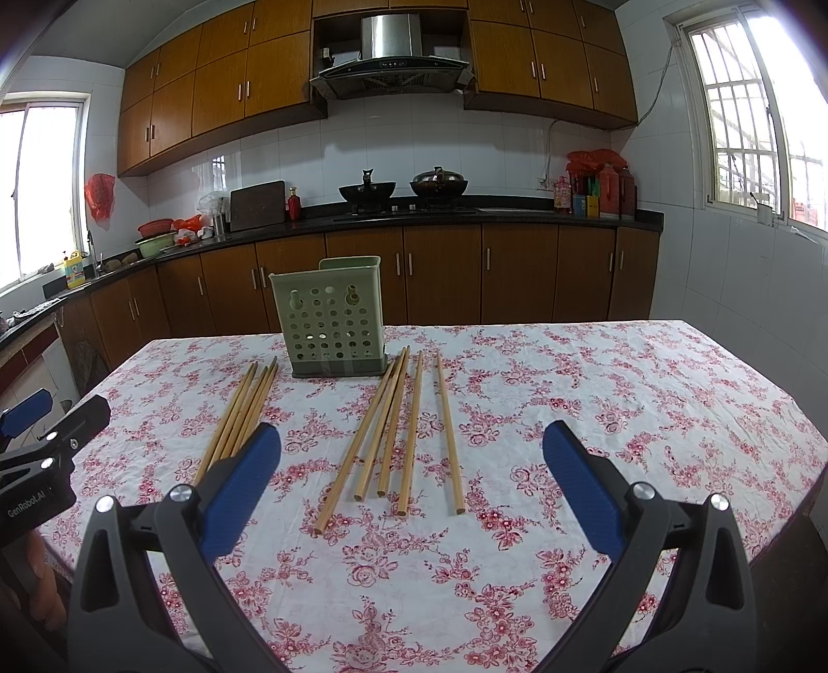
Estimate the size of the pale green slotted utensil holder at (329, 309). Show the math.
Actual size ≈ 15.3 cm
Edge pixels: (324, 259), (332, 375)
Size in the image = √((332 − 324)² + (375 − 259)²) = 116 px
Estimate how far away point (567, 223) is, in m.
1.422
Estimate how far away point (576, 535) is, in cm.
17.9
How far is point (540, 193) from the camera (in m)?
1.871
